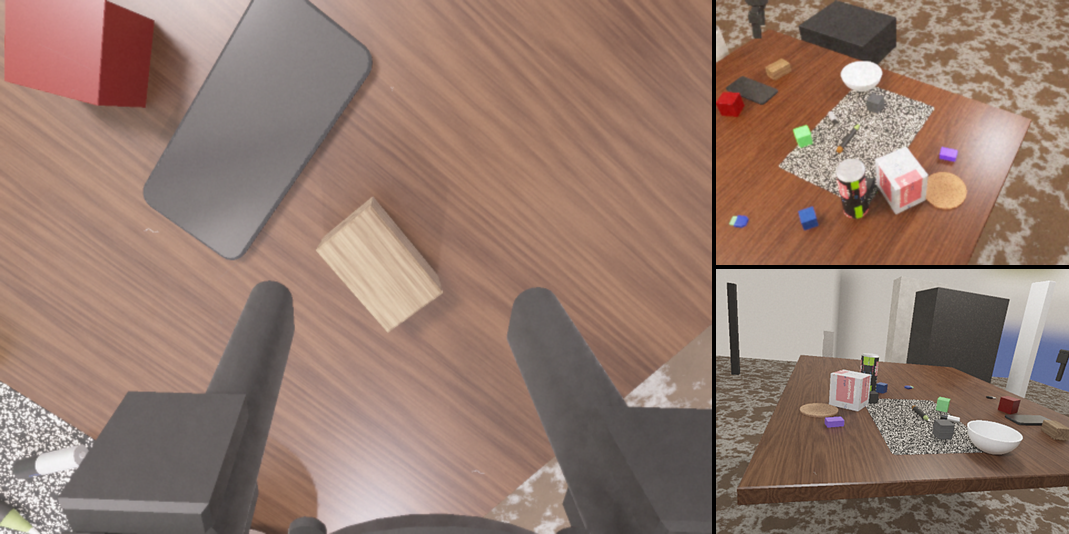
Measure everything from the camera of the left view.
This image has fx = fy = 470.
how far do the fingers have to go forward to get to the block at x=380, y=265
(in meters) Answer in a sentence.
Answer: Projected onto the approach axis, the distance from the fingertips to the block at x=380, y=265 comes to 0.10m.
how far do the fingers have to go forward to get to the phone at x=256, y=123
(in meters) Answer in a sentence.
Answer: Projected onto the approach axis, the distance from the fingertips to the phone at x=256, y=123 comes to 0.14m.
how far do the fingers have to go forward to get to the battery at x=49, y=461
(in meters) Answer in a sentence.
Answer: Projected onto the approach axis, the distance from the fingertips to the battery at x=49, y=461 comes to 0.10m.
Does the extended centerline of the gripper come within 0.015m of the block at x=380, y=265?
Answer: no
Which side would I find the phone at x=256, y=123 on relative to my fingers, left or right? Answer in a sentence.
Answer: Relative to the gripper, the phone at x=256, y=123 is on the left.
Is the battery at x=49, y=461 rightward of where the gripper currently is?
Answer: no
